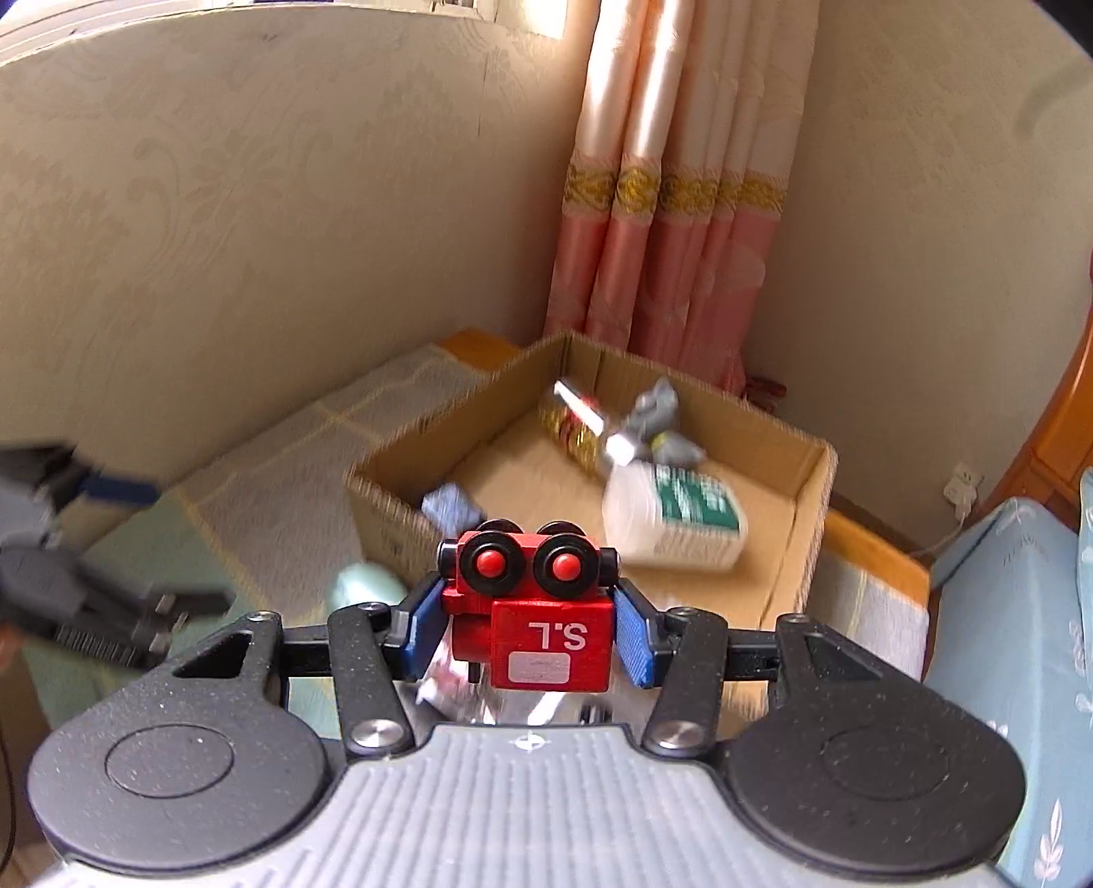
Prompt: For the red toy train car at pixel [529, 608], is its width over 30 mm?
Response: yes

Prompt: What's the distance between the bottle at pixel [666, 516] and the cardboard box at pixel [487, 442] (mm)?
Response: 163

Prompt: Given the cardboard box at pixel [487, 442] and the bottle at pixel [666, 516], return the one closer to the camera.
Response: bottle

